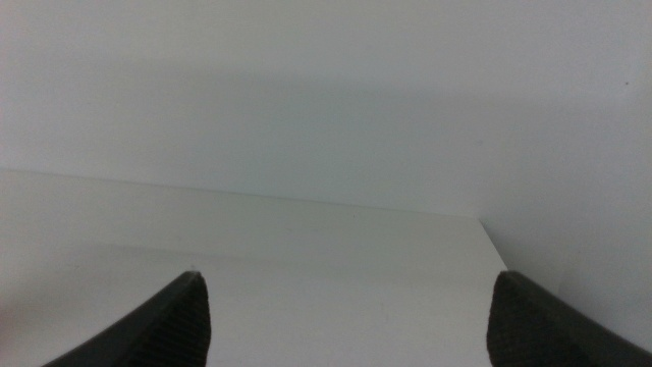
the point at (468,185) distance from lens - 25.5 in
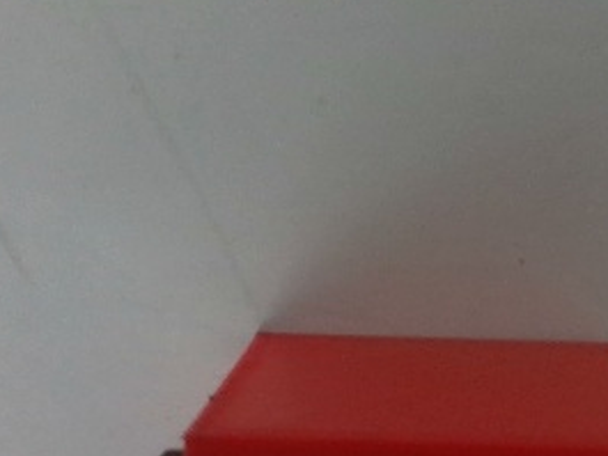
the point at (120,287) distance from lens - 5.5 in
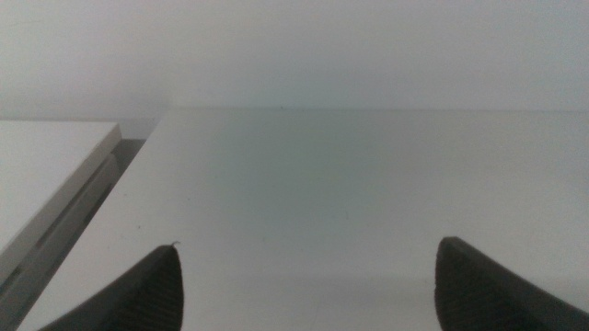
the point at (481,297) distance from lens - 3.7 in
